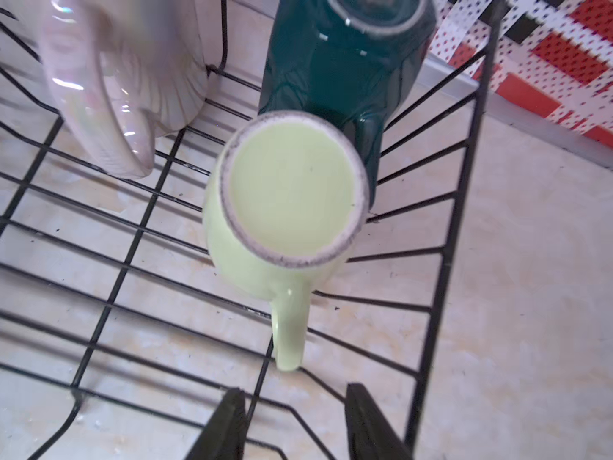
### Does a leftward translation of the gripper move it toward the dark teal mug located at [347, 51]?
No

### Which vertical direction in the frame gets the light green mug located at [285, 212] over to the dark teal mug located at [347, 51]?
Up

